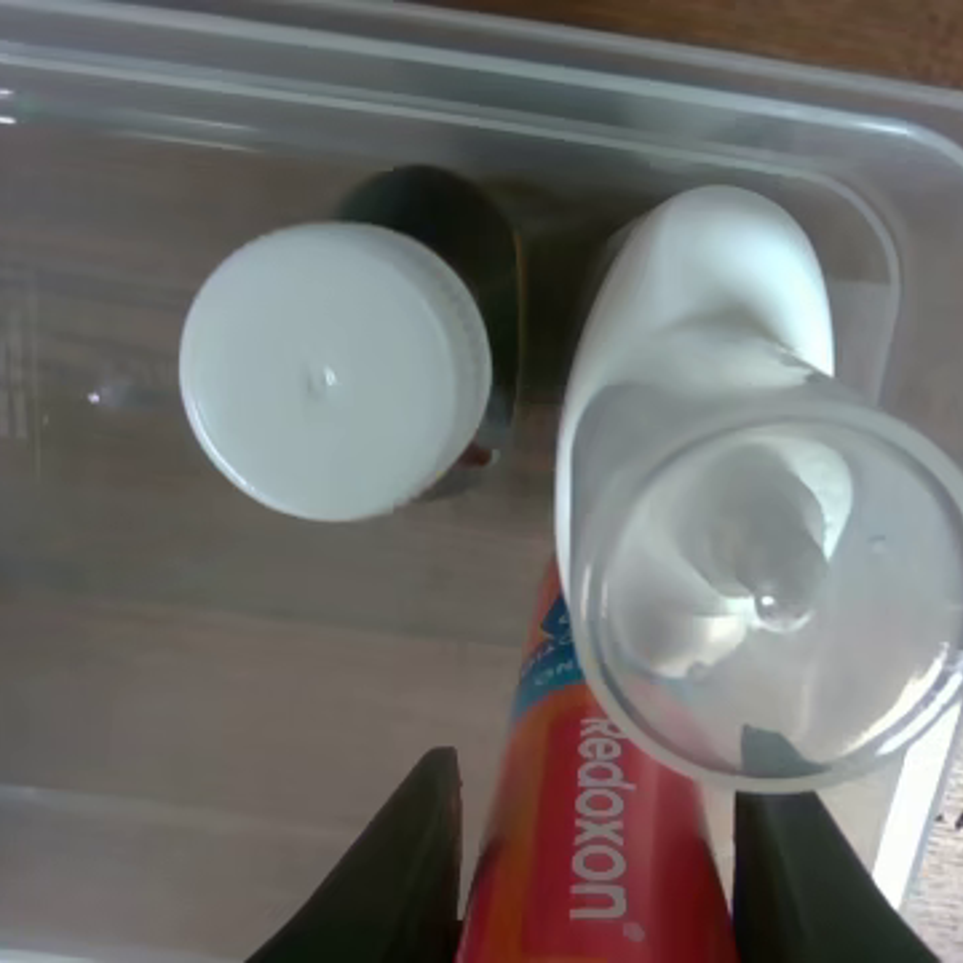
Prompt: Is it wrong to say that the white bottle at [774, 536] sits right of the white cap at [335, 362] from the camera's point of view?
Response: no

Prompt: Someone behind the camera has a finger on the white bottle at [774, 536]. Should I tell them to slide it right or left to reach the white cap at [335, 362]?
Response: left

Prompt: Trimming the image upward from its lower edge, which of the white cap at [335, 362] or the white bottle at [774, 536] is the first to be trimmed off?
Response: the white bottle

